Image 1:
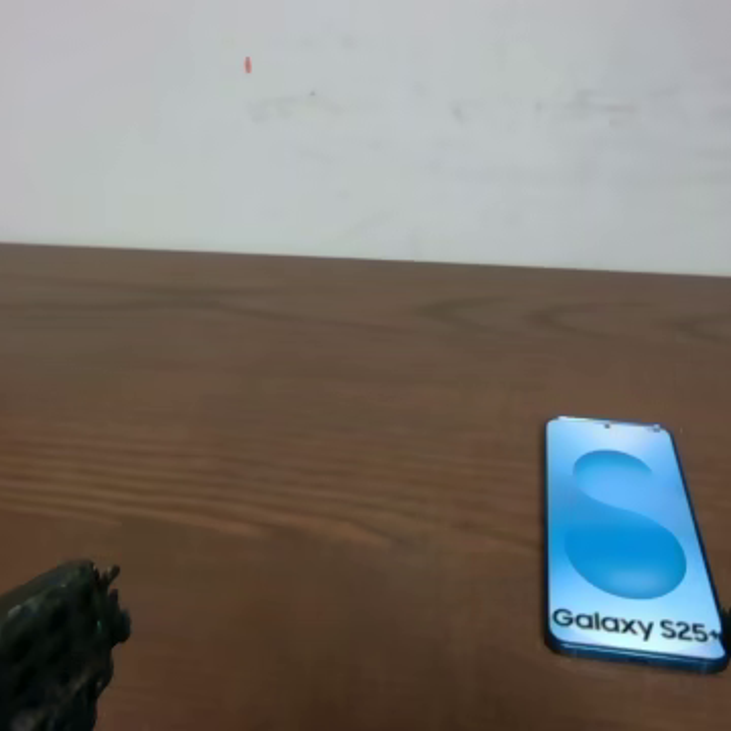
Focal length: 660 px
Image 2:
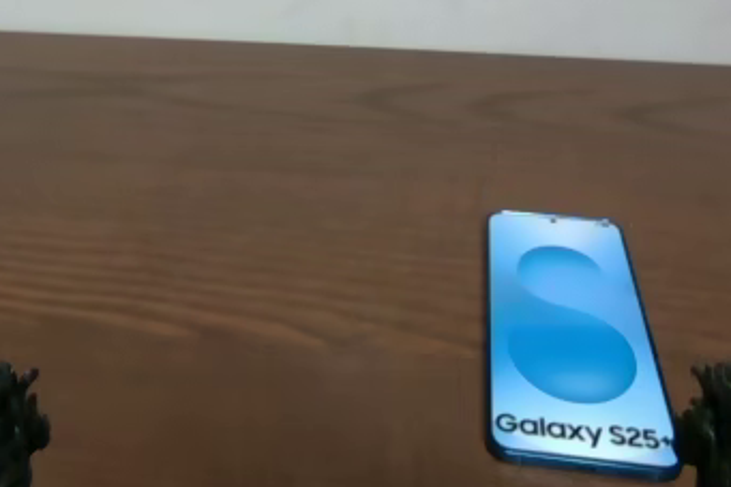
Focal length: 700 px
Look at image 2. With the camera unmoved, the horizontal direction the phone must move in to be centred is left.
